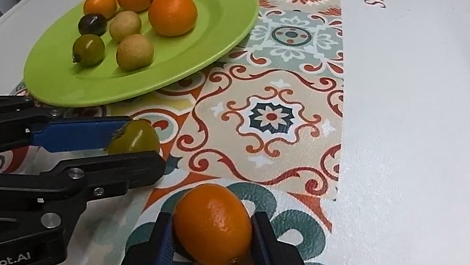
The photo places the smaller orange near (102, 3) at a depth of 0.25 metres.
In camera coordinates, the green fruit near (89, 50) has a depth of 0.21 metres.
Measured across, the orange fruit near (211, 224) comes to 0.03 metres.
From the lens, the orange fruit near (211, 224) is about 0.10 metres away.
